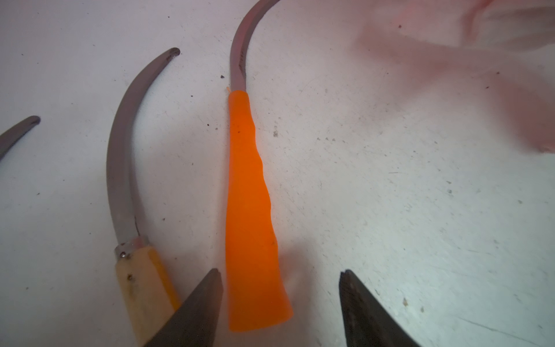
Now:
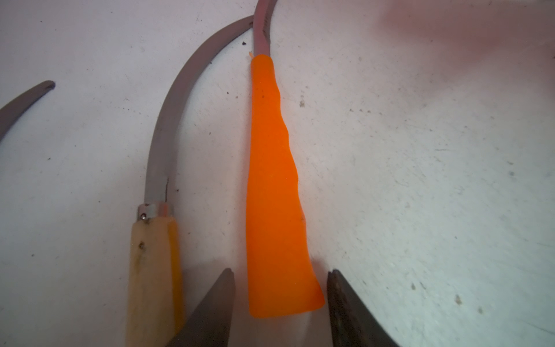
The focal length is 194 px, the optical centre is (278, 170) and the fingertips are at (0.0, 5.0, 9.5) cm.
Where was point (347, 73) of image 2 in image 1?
[315, 104]
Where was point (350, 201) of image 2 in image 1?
[317, 221]
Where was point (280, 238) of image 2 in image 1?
[253, 262]
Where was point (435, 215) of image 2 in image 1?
[388, 230]
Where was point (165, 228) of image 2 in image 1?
[146, 256]
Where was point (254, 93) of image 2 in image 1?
[231, 127]
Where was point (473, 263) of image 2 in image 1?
[418, 270]
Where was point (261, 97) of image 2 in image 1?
[237, 133]
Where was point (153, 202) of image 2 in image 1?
[128, 240]
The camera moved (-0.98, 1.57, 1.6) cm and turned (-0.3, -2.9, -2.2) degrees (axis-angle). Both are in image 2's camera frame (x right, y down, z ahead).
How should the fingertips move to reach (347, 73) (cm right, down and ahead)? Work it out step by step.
In image 1: (315, 104)
Lens distortion: small
Without the rotation = (315, 104) rotated by (0.3, 2.9, 2.2) degrees = (328, 104)
Shift in y = 104 − 73 = 31 px
Pixels from centre = 104 − 170 = -66 px
Depth = (focal length × move down − pixels from centre × move ahead) ÷ shift = (194 × 1.57 − (-66) × 1.6) ÷ 31 = (304.58 − (-105.6)) ÷ 31 = 410.18 ÷ 31 = 13.2 cm
Right of the camera ≈ 4.7 cm
Down from the camera ≈ -6.2 cm
From the fingertips = (right, down, depth) − fingertips = (4.7, -6.2, 13.2) − (0.0, 5.0, 9.5) = (4.7, -11.2, 3.7) cm
Between the fingers? no
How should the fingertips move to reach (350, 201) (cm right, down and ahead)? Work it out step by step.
In image 1: (317, 221)
Lens distortion: small
Without the rotation = (317, 221) rotated by (0.3, 2.9, 2.2) degrees = (325, 222)
Shift in x = 325 − 350 = -25 px
Pixels from centre = 325 − 278 = 47 px
Depth = (focal length × move right − pixels from centre × move ahead) ÷ shift = (194 × (-0.98) − 47 × 1.6) ÷ (-25) = (-190.12 − 75.2) ÷ (-25) = -265.32 ÷ (-25) = 10.6 cm
Right of the camera = (x − centre x) × depth ÷ focal length = (350 − 278) × 10.6 ÷ 194 = 3.9 cm
Down from the camera = (y − centre y) × depth ÷ focal length = (201 − 170) × 10.6 ÷ 194 = 1.7 cm
From the fingertips = (right, down, depth) − fingertips = (3.9, 1.7, 10.6) − (0.0, 5.0, 9.5) = (3.9, -3.3, 1.1) cm
Between the fingers? no
